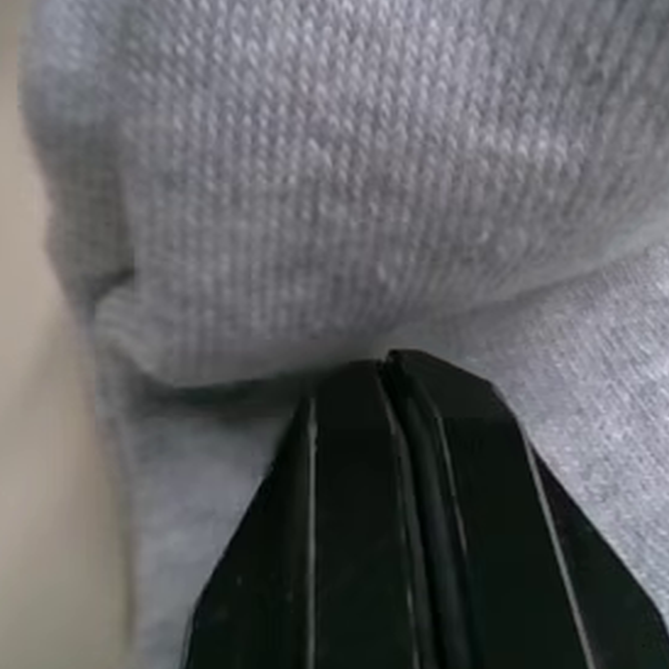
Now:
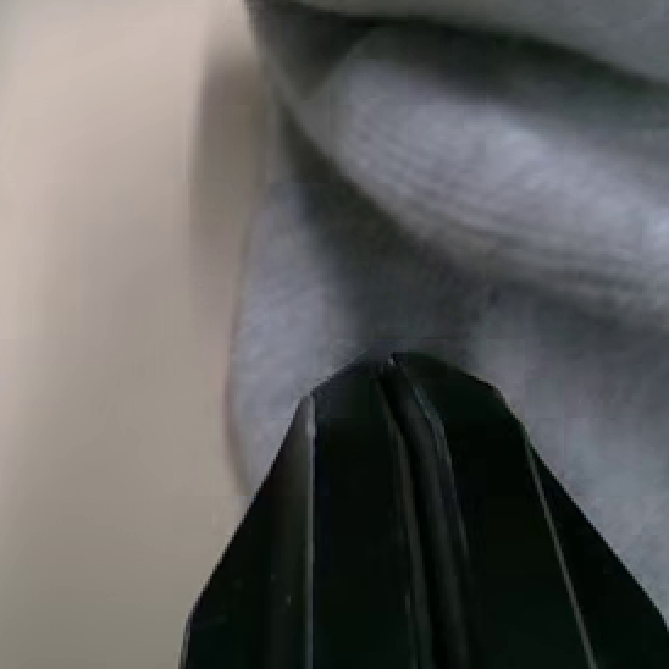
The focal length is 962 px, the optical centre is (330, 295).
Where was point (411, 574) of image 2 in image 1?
on the gripper
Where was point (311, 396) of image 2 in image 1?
on the gripper
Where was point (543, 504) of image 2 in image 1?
on the gripper
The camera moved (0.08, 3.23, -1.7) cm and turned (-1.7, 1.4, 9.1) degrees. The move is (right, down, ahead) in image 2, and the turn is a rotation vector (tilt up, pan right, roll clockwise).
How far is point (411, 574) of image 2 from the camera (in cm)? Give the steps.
Same point in image 1: it moves with the camera, so can't triangulate
Depth ≈ 6.2 cm
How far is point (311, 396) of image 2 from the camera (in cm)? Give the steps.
Same point in image 1: it moves with the camera, so can't triangulate
Depth ≈ 8.3 cm
